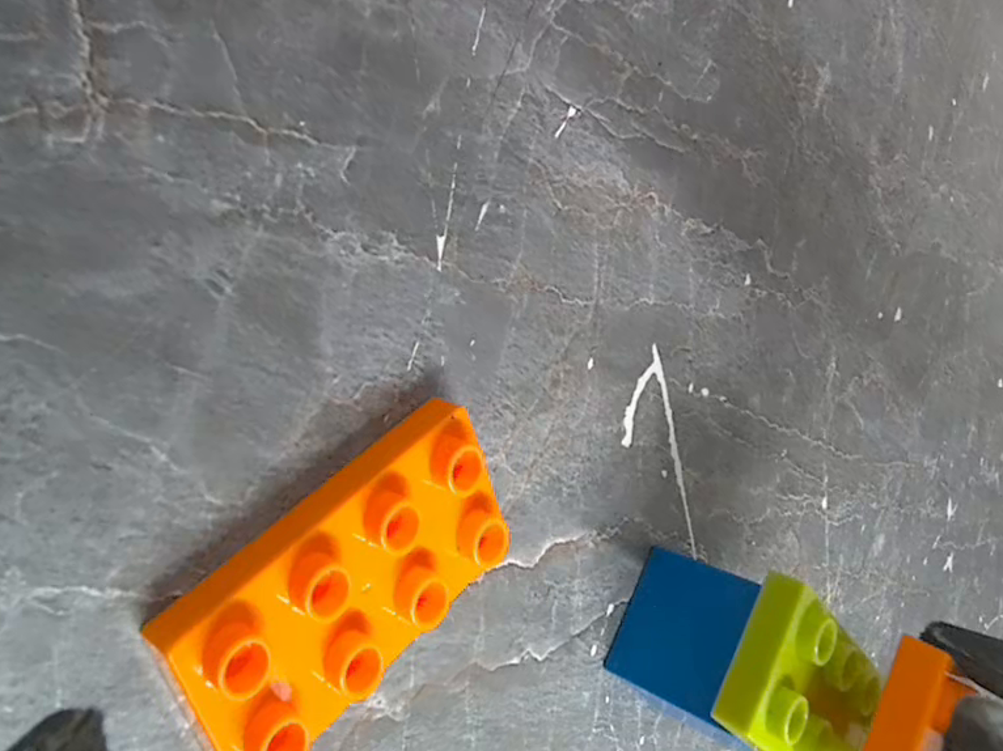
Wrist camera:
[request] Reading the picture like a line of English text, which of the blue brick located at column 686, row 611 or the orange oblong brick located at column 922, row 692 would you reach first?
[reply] the blue brick
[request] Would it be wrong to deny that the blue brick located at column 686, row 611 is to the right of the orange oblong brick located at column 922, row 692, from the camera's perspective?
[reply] no
